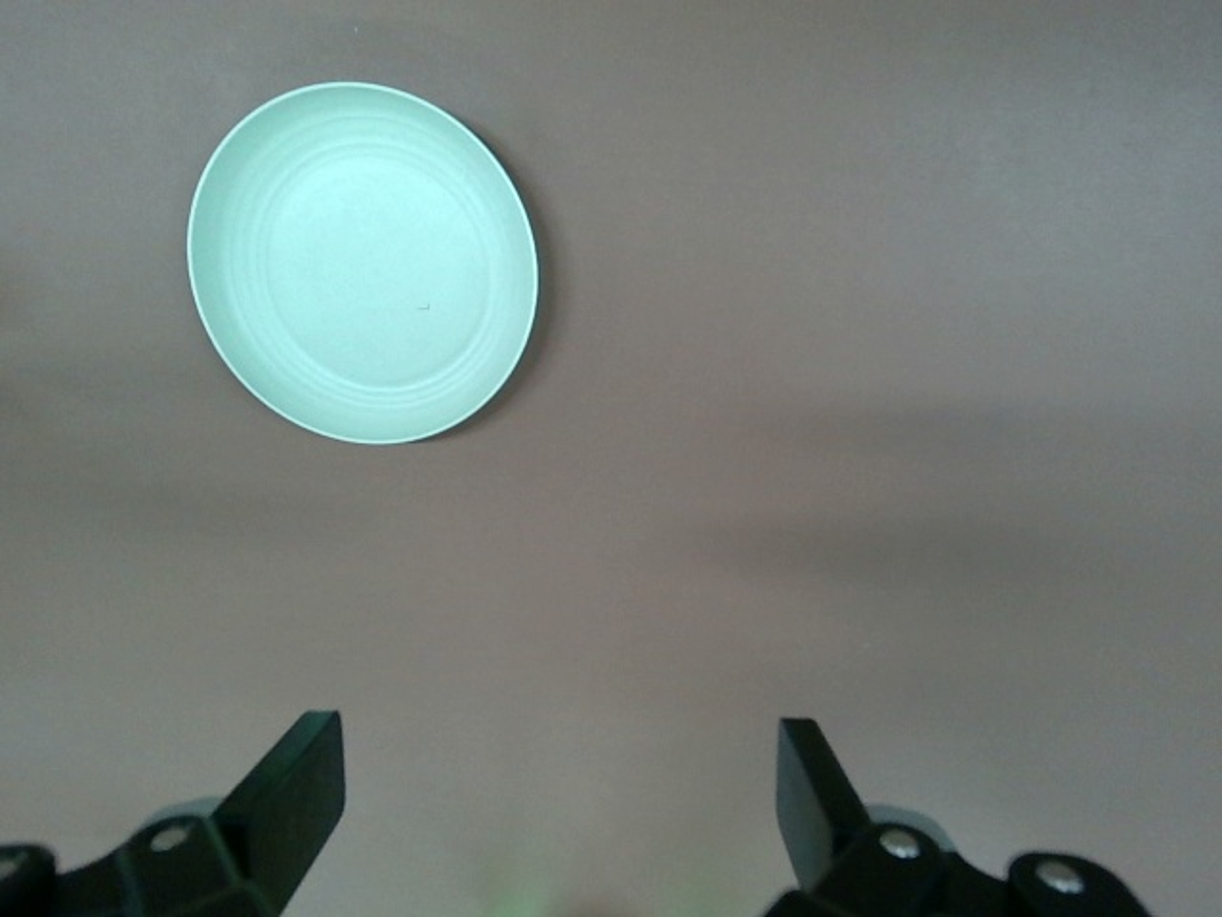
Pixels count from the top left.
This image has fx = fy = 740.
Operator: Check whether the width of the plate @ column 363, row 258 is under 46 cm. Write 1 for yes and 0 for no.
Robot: 1
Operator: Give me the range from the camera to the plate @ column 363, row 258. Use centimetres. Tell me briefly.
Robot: Around 48.9 cm.
